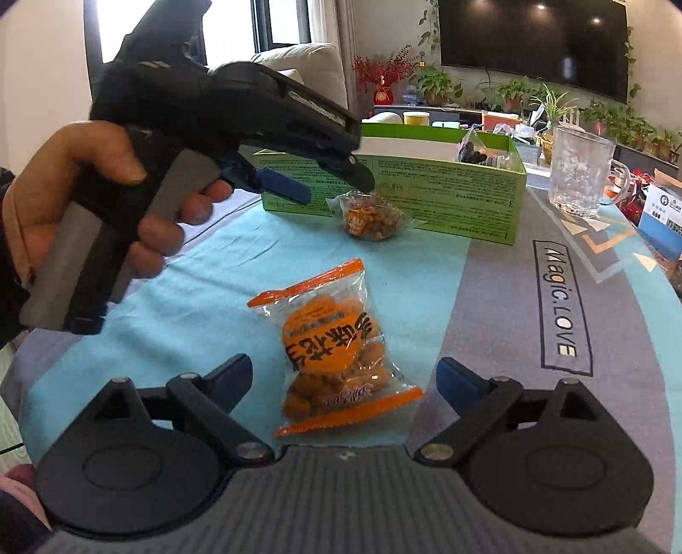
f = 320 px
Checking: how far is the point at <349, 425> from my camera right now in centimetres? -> 13.9 centimeters
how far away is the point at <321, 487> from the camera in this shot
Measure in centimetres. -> 4.6 centimeters
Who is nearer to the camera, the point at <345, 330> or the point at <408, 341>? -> the point at <345, 330>
